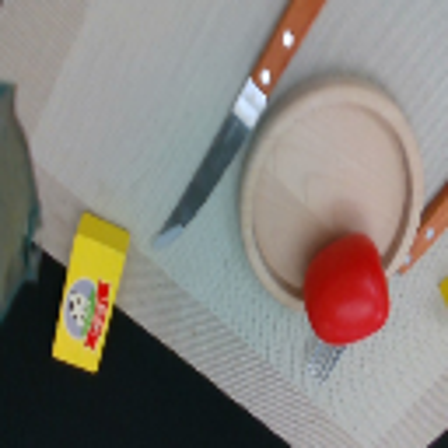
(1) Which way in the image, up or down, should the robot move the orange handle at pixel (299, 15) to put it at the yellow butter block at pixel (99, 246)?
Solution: down
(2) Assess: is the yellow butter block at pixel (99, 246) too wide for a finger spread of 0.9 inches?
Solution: Yes.
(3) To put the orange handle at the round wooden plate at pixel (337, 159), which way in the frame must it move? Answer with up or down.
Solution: down
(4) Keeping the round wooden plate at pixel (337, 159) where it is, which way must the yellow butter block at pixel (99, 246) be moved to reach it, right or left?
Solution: right
